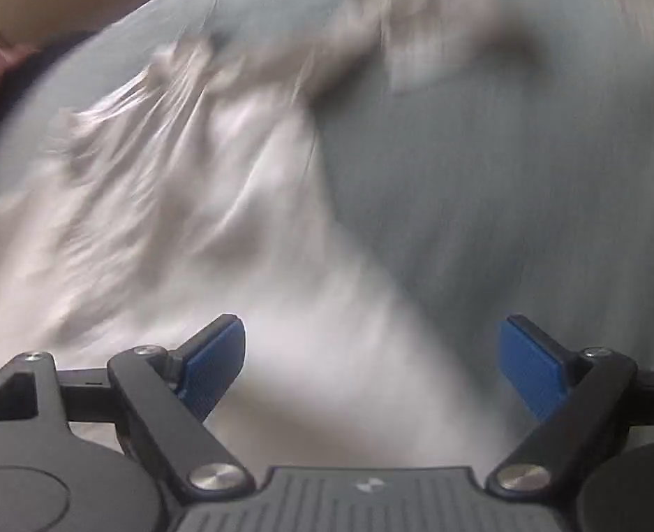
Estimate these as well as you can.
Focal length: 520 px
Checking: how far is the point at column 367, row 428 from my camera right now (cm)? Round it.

23 cm

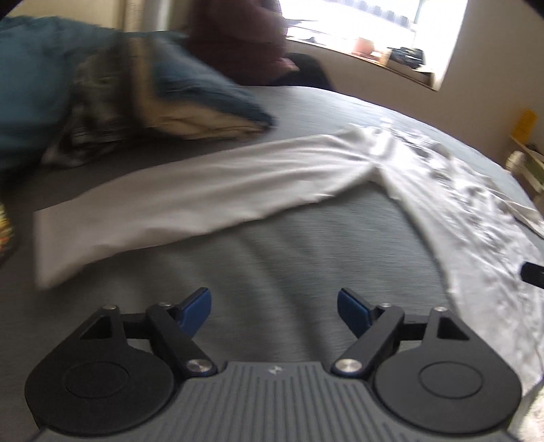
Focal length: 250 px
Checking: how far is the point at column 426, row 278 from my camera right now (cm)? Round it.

25 cm

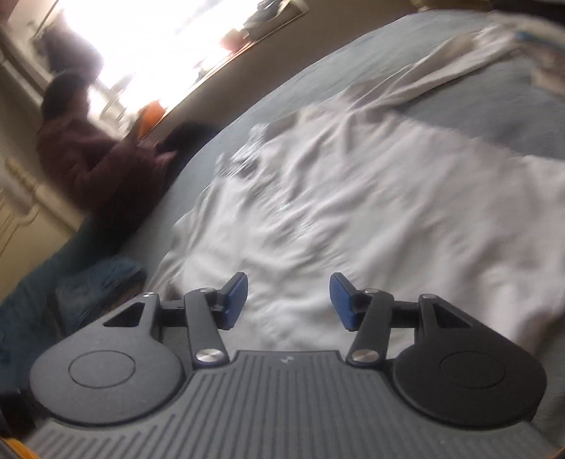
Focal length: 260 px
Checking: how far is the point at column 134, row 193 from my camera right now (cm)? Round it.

83 cm

